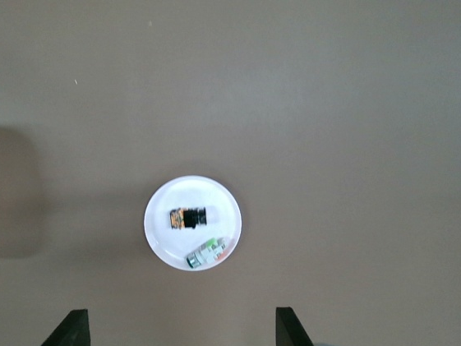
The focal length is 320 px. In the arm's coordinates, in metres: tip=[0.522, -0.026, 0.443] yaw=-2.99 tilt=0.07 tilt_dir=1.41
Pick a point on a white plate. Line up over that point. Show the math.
White plate: pixel (191, 191)
Going straight down, the gripper lands at: (199, 188)
Error right in the picture ≈ -0.017 m
Error up in the picture ≈ -0.005 m
Picture right, in the arm's axes = (cos(yaw), sin(yaw)) = (cos(-2.99), sin(-2.99)) = (-0.989, -0.151)
Picture up, in the arm's axes = (-sin(yaw), cos(yaw)) = (0.151, -0.989)
Move = error right · picture right + error up · picture up = -0.017 · (-0.989, -0.151) + (-0.005) · (0.151, -0.989) = (0.016, 0.008) m
Goal = tip + move = (0.522, -0.026) + (0.016, 0.008) = (0.538, -0.018) m
Distance to move = √(0.016² + 0.008²) = 0.018 m
Lined up to begin with (within 0.02 m)? 0.018 < 0.02, so yes
